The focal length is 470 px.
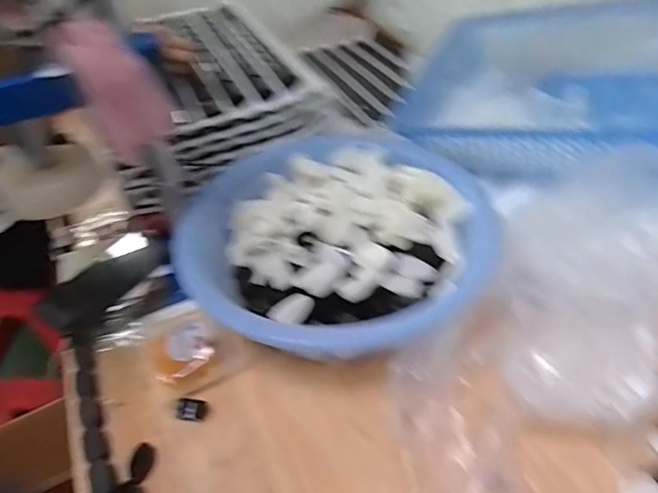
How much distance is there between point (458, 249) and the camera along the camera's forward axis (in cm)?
52.2

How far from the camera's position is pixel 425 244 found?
54.6 cm

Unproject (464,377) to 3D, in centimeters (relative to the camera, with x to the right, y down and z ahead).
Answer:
(12.7, 12.2, 43.6)

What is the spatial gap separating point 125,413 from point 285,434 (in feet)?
0.569

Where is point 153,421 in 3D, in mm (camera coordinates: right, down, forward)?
(-176, 176, 472)

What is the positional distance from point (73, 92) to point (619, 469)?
0.585 meters

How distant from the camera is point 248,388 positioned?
0.495m

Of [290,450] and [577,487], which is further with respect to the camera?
[290,450]

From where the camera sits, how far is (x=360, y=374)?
472 mm

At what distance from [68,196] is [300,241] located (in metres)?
0.254

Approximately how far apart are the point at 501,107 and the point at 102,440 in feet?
2.322

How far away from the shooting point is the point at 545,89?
2.375 feet

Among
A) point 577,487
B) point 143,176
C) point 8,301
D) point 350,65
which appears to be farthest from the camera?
point 350,65

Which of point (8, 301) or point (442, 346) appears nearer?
point (442, 346)

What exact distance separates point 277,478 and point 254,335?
0.447 feet

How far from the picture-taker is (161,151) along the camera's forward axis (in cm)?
67.0

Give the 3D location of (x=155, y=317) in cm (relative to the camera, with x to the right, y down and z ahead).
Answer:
(-21.4, 8.7, 57.7)

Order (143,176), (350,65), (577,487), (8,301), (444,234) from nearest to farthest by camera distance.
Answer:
(577,487) < (444,234) < (143,176) < (8,301) < (350,65)

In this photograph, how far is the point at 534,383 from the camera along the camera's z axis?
414mm

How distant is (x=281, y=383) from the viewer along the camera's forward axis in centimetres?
49.6

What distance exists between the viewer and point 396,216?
559 millimetres

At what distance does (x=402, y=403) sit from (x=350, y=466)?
0.072 meters
